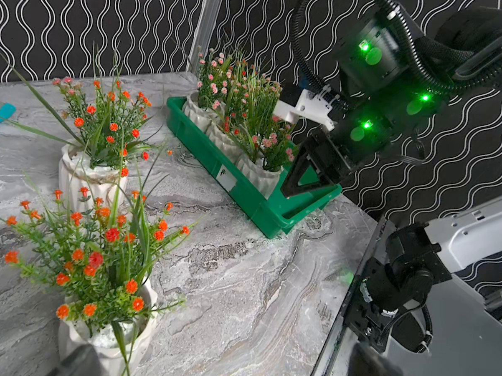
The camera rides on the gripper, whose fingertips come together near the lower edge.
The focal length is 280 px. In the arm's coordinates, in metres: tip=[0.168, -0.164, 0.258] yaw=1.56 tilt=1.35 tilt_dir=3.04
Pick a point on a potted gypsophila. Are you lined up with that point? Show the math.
Potted gypsophila: pixel (102, 258)
Spot straight below the gripper: below the picture
Offset right in the picture ≈ -0.059 m
Offset up in the picture ≈ 0.075 m
Picture right, in the arm's axes = (cos(yaw), sin(yaw)) = (cos(1.56), sin(1.56)) = (0.011, 1.000)
Picture up, in the arm's axes = (-sin(yaw), cos(yaw)) = (-1.000, 0.011)
Move = offset right × picture right + offset up × picture up = -0.059 × (0.011, 1.000) + 0.075 × (-1.000, 0.011) = (-0.076, -0.058) m
New position = tip + move = (0.168, -0.164) + (-0.076, -0.058) = (0.092, -0.222) m
Length of the move = √((-0.076)² + (-0.058)²) = 0.096 m
Lined up (within 0.02 m)? 0.096 ≥ 0.02, so no
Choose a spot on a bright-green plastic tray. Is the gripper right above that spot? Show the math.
Bright-green plastic tray: pixel (277, 221)
Spot straight below the gripper: below the picture
Offset right in the picture ≈ 0.177 m
Offset up in the picture ≈ 0.323 m
Picture right, in the arm's axes = (cos(yaw), sin(yaw)) = (cos(1.56), sin(1.56)) = (0.011, 1.000)
Picture up, in the arm's axes = (-sin(yaw), cos(yaw)) = (-1.000, 0.011)
Move = offset right × picture right + offset up × picture up = 0.177 × (0.011, 1.000) + 0.323 × (-1.000, 0.011) = (-0.321, 0.181) m
New position = tip + move = (0.168, -0.164) + (-0.321, 0.181) = (-0.153, 0.017) m
Length of the move = √((-0.321)² + 0.181²) = 0.369 m
Lined up (within 0.02 m)? 0.369 ≥ 0.02, so no
